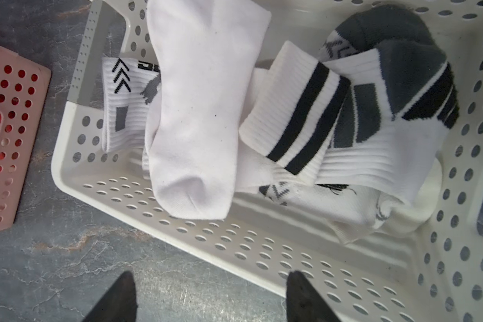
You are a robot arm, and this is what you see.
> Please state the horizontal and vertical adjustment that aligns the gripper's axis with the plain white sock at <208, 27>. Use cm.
Left: 0.2 centimetres / up: 7.0 centimetres.
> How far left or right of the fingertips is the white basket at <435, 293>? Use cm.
Right: 14.6 centimetres.
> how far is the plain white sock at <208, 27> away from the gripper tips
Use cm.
~15.8 centimetres.
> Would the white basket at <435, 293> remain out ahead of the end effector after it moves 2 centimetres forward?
Yes.
